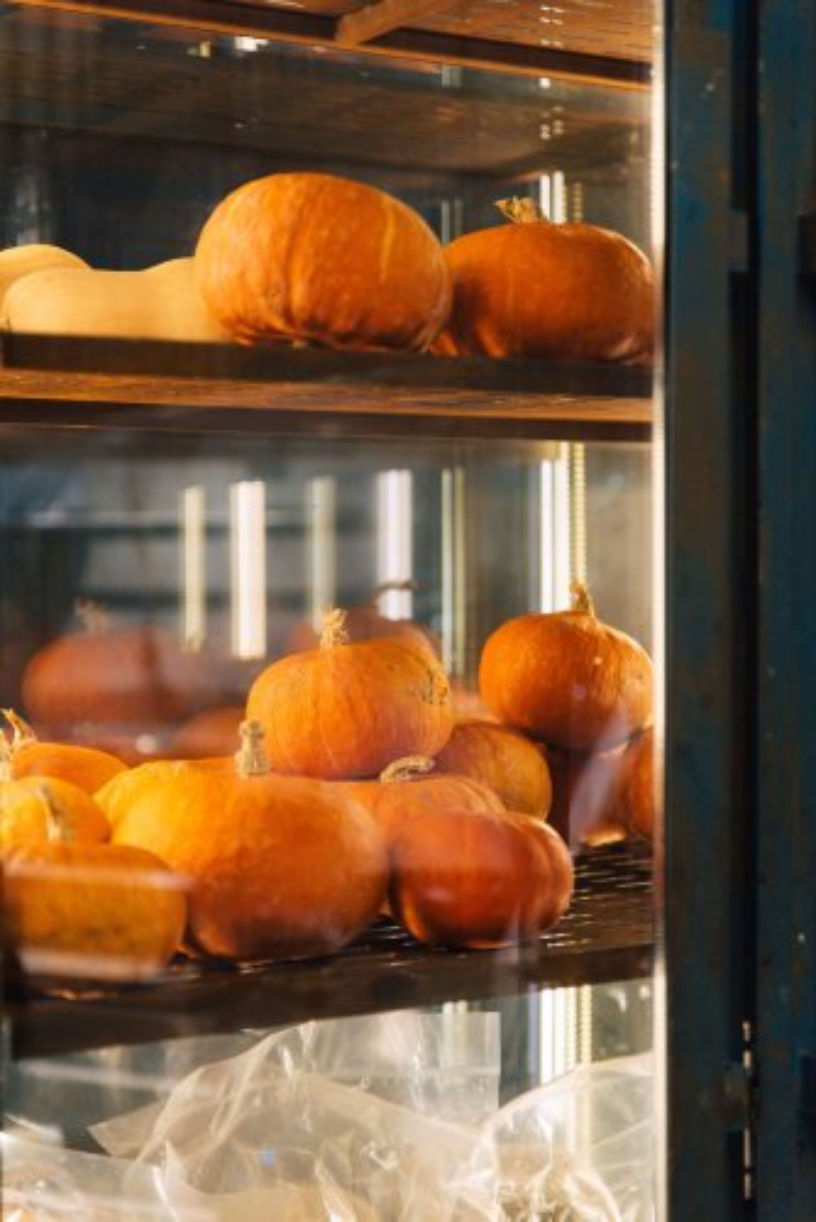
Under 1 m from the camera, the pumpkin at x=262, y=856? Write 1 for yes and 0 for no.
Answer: 0
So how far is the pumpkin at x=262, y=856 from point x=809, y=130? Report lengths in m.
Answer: 0.77 m
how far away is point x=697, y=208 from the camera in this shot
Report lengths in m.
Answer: 2.39 m
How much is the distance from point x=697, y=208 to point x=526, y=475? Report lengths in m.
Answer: 0.33 m
